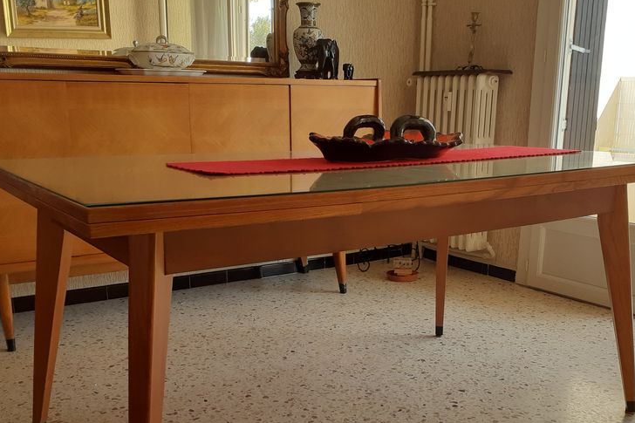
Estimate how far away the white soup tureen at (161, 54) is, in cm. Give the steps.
Opposite edges: (127, 55), (194, 54)
Physical size: about 28.2 cm
Size in the image = sqrt((194 - 127)^2 + (55 - 54)^2) = 67 px
Focal length: about 680 px
Distance = focal length * physical size / size in the image = 680 * 28.2 / 67 = 286.2 cm
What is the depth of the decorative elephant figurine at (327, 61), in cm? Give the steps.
Opposite edges: (327, 38), (327, 79)
Physical size: about 19.2 cm
Size in the image = 79 - 38 = 41 px
Distance = focal length * physical size / size in the image = 680 * 19.2 / 41 = 318.4 cm
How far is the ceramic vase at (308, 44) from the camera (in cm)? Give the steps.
Opposite edges: (307, 1), (307, 77)
Physical size: about 36.5 cm
Size in the image = 77 - 1 = 76 px
Distance = focal length * physical size / size in the image = 680 * 36.5 / 76 = 326.6 cm
